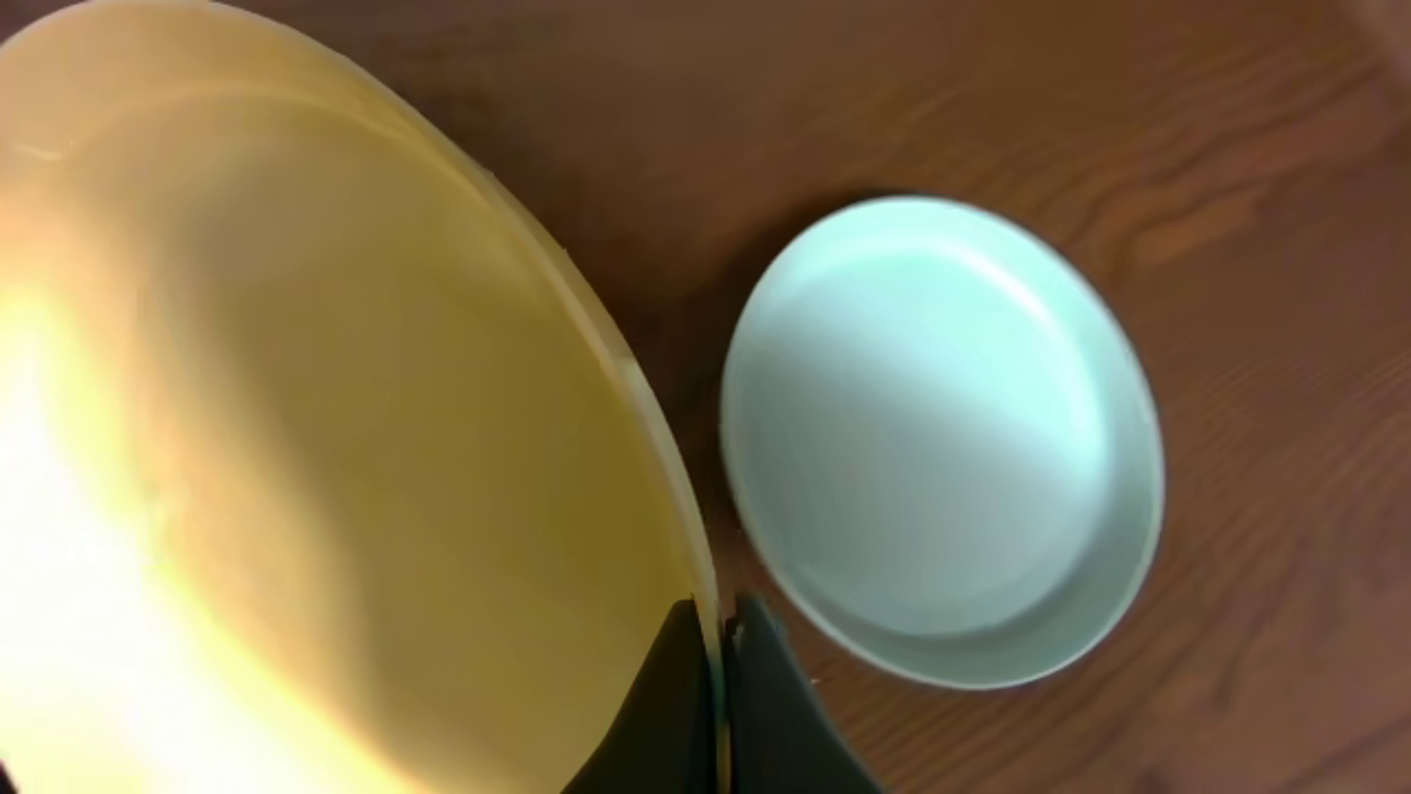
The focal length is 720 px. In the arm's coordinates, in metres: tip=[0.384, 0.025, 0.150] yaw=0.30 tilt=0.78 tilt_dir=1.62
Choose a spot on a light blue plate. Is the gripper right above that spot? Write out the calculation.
Light blue plate: at (949, 442)
Going straight down, the gripper lands at: (589, 642)
Gap right in the image ≈ 0.140 m
Gap up in the image ≈ 0.076 m
Image right, in the arm's axes = (cos(yaw), sin(yaw)) = (cos(0.30), sin(0.30)) = (0.955, 0.296)
Image up, in the arm's axes = (-sin(yaw), cos(yaw)) = (-0.296, 0.955)
Move = gap right · image right + gap up · image up = 0.140 · (0.955, 0.296) + 0.076 · (-0.296, 0.955) = (0.111, 0.114) m
Goal = tip + move = (0.384, 0.025) + (0.111, 0.114) = (0.495, 0.139) m
Length of the move = √(0.111² + 0.114²) = 0.159 m
Lined up (within 0.02 m)? 0.159 ≥ 0.02, so no
